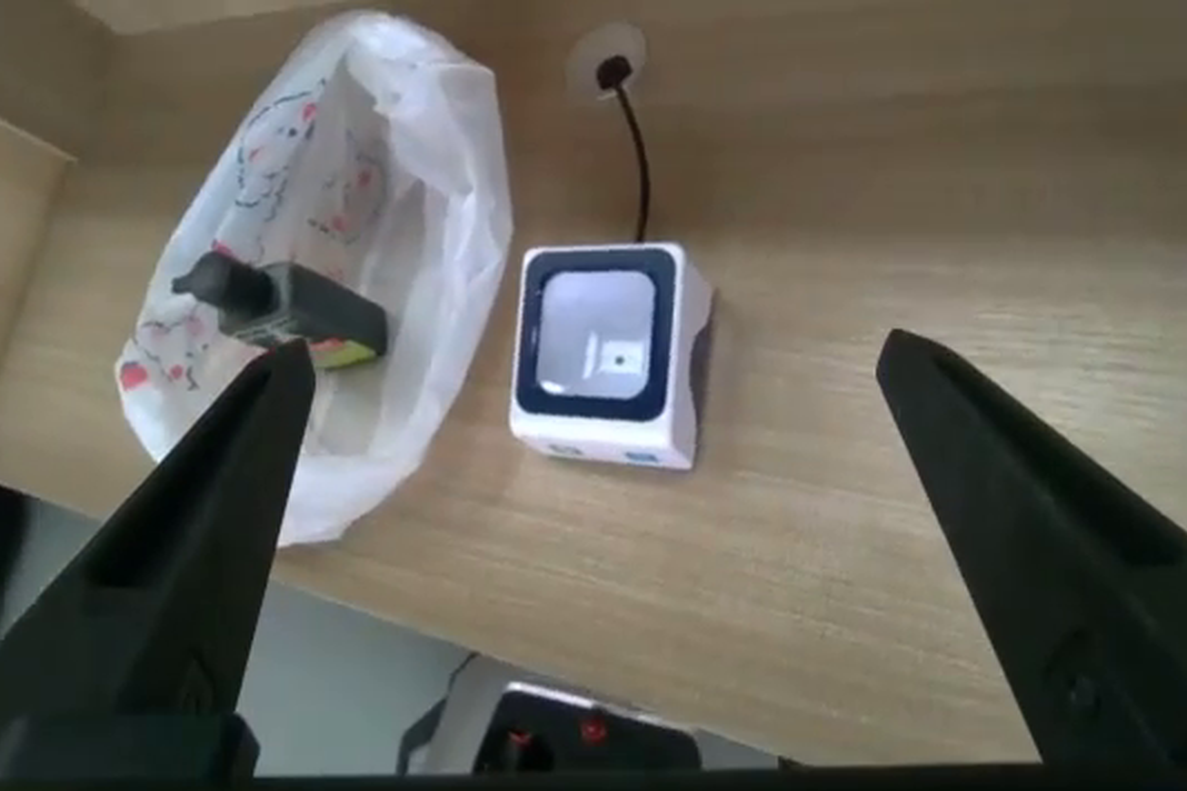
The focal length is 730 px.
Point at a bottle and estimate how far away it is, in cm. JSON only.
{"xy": [283, 303], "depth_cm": 43.9}
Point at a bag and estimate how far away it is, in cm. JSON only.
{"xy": [356, 181], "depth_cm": 54.3}
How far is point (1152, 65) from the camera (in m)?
0.362
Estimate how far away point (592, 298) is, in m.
0.389
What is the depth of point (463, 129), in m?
0.439
